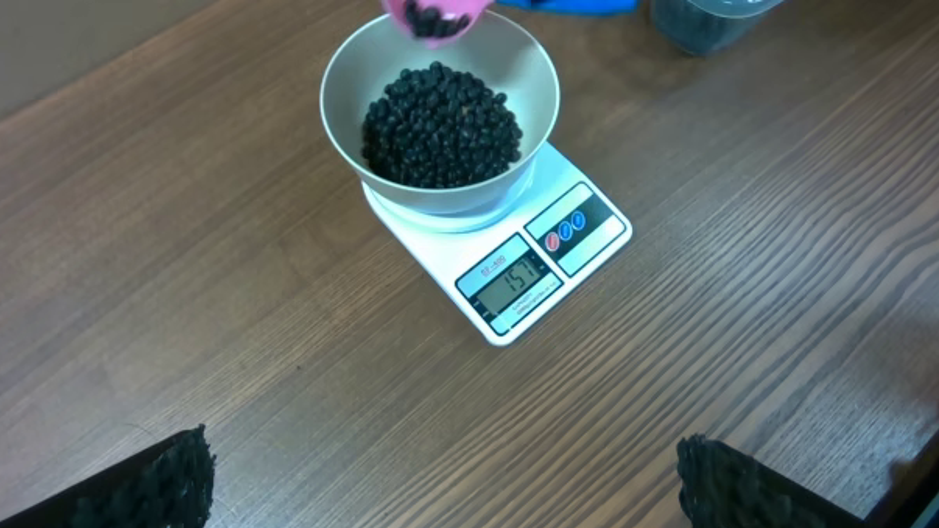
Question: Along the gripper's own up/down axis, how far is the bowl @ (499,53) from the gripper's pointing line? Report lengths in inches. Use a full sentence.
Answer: In the end effector frame, the vertical misalignment between the approach axis and the bowl @ (499,53) is 2.3 inches up.

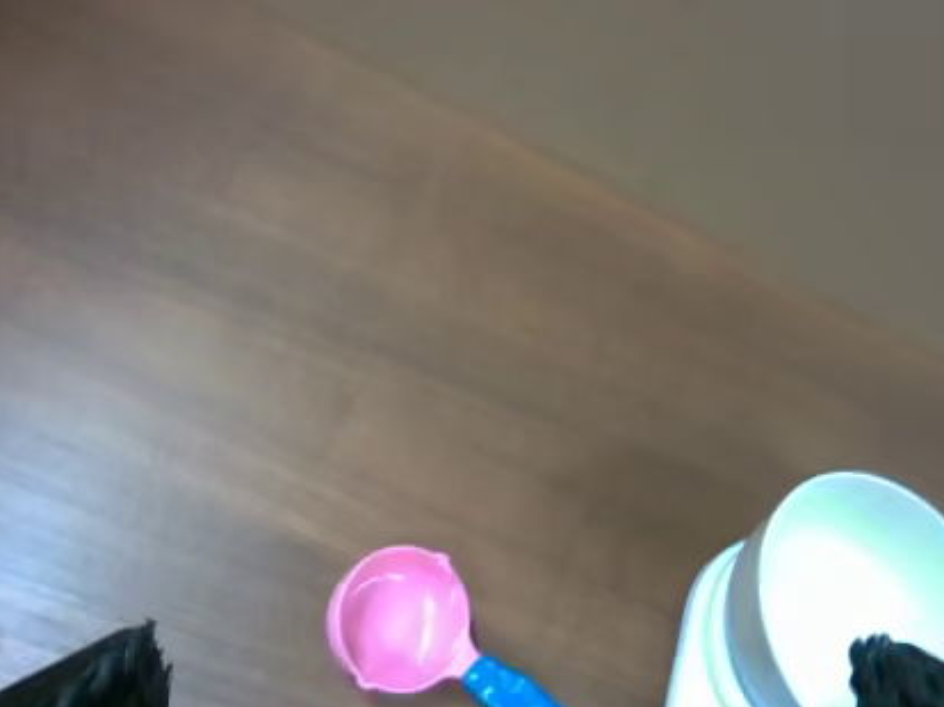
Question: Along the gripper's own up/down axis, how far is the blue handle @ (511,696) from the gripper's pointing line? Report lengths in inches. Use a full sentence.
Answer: In the end effector frame, the vertical misalignment between the approach axis and the blue handle @ (511,696) is 9.4 inches down.

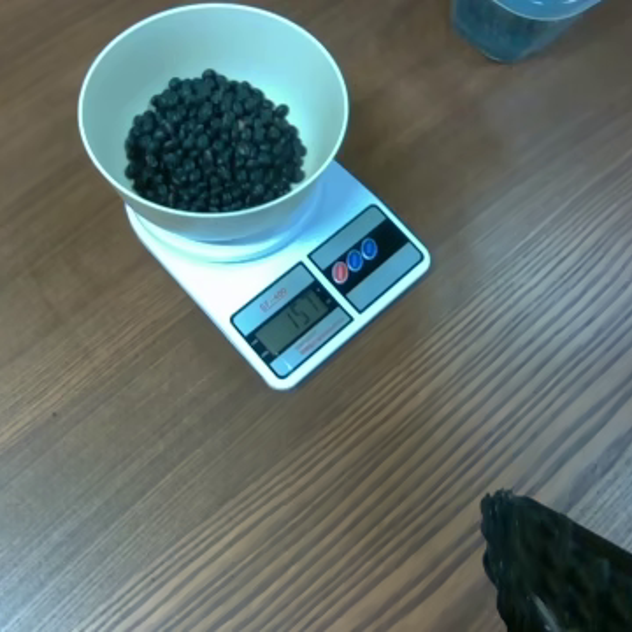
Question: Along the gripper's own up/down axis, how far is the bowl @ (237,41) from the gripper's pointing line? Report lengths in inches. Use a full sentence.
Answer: In the end effector frame, the vertical misalignment between the approach axis and the bowl @ (237,41) is 2.8 inches up.

